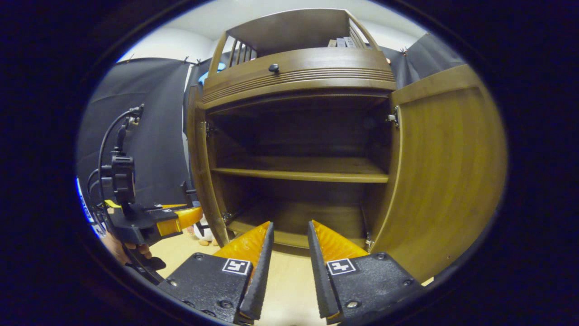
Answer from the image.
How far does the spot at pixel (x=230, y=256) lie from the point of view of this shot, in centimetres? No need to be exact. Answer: approximately 8 cm
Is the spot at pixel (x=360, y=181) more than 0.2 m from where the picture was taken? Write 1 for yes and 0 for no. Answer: 1
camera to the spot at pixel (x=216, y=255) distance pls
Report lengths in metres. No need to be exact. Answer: approximately 0.08 m
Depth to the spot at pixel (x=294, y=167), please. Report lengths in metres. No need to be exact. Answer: approximately 0.43 m
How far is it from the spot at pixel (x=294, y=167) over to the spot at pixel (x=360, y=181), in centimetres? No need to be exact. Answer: approximately 20 cm
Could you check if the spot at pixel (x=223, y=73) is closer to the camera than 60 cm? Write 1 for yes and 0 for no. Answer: 1
